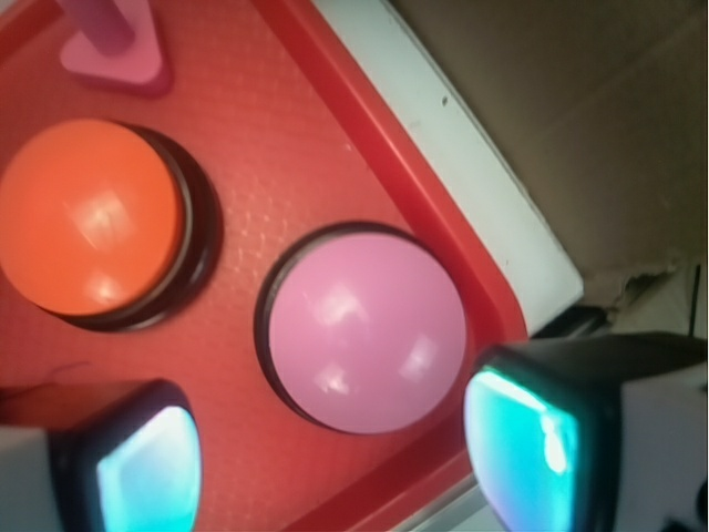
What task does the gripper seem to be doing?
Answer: Reaching for a round button
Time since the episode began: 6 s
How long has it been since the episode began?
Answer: 6 seconds
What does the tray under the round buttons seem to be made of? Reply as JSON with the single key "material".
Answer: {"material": "plastic"}
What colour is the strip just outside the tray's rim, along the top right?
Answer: White
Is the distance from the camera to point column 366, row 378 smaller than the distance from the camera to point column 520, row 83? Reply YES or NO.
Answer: YES.
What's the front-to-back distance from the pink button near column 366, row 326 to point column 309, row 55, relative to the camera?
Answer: Something like 1.3 inches.
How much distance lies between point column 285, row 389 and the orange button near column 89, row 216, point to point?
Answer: approx 3.6 inches
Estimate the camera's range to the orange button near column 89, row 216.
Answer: The orange button near column 89, row 216 sits about 4.8 inches away.
